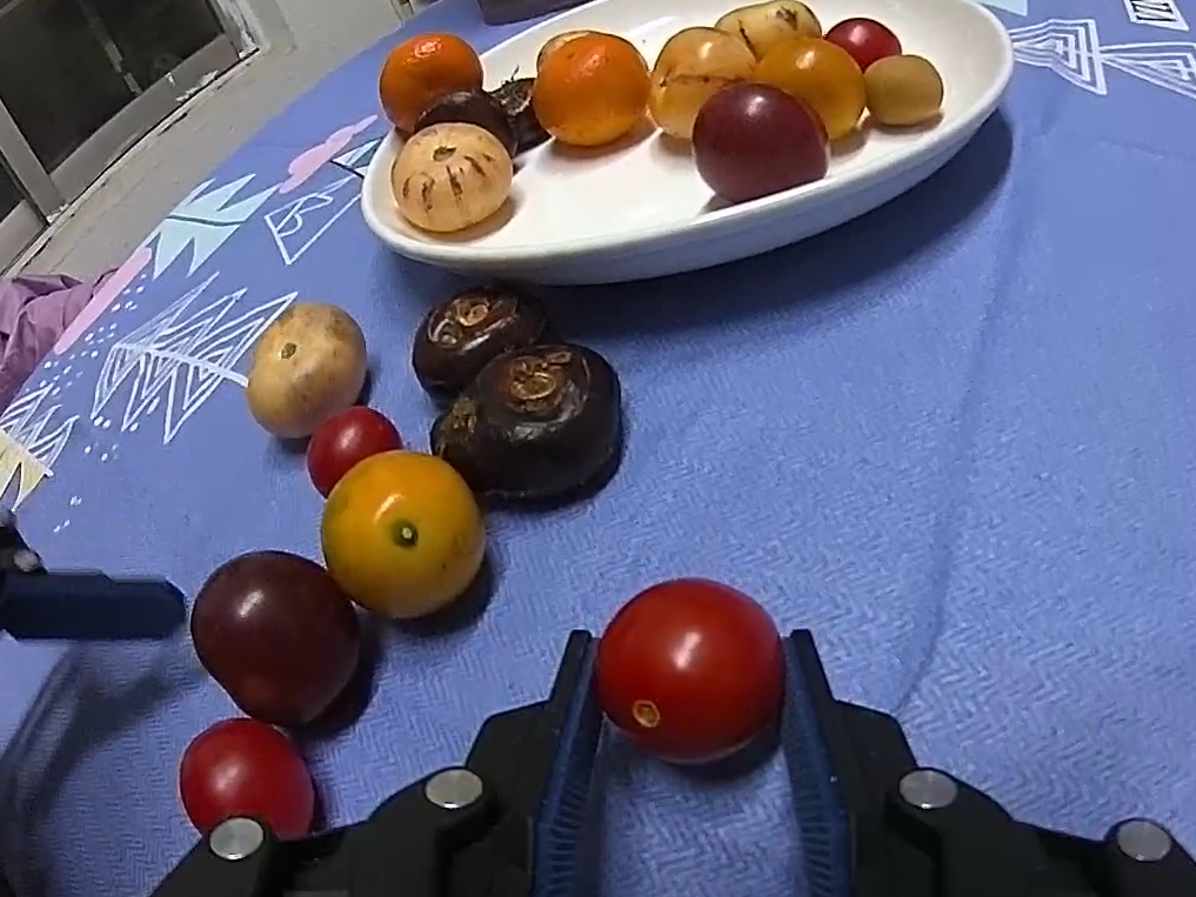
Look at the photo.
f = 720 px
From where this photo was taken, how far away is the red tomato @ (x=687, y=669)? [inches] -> 4.1 inches
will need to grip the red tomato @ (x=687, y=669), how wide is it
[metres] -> 0.029 metres
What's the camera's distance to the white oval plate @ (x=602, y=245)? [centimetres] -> 17.2 centimetres
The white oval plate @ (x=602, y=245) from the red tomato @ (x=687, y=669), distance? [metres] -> 0.112 metres
